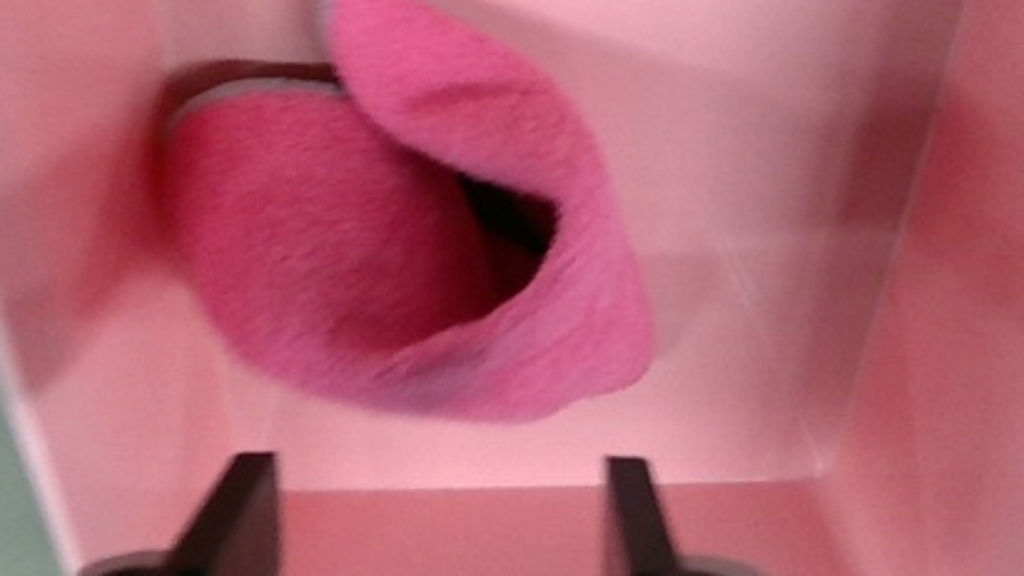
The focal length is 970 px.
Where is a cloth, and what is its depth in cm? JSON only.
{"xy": [419, 210], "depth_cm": 24.6}
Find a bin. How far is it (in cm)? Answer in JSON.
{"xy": [952, 53], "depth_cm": 27.3}
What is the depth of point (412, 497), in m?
0.356
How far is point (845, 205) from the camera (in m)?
0.300
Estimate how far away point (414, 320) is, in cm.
23.3
